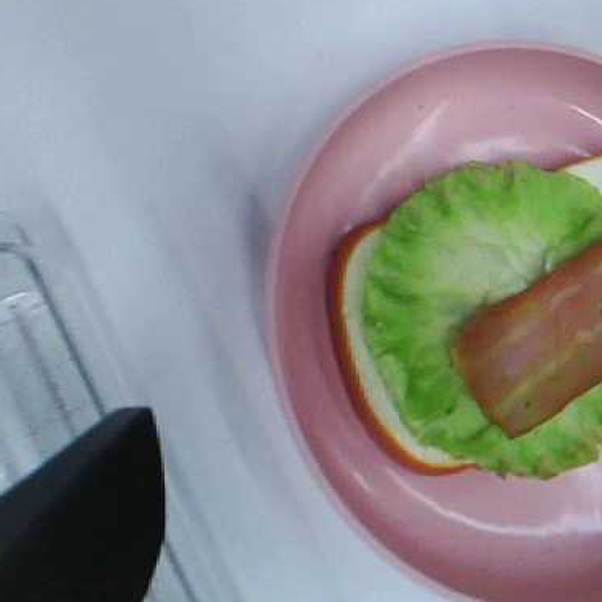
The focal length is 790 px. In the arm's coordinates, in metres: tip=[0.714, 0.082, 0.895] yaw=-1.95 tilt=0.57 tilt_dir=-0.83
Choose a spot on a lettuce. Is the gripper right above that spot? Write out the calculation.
Lettuce: at (439, 285)
Where the gripper would land: (255, 400)
Offset right in the image ≈ 0.061 m
Offset up in the image ≈ 0.042 m
Image right, in the arm's axes = (cos(yaw), sin(yaw)) = (cos(-1.95), sin(-1.95)) = (-0.370, -0.929)
Image up, in the arm's axes = (-sin(yaw), cos(yaw)) = (0.929, -0.370)
Move = offset right × image right + offset up × image up = 0.061 × (-0.370, -0.929) + 0.042 × (0.929, -0.370) = (0.016, -0.072) m
Goal = tip + move = (0.714, 0.082) + (0.016, -0.072) = (0.730, 0.010) m
Distance to move = √(0.016² + (-0.072)²) = 0.074 m
Lined up (within 0.02 m)? 0.074 ≥ 0.02, so no
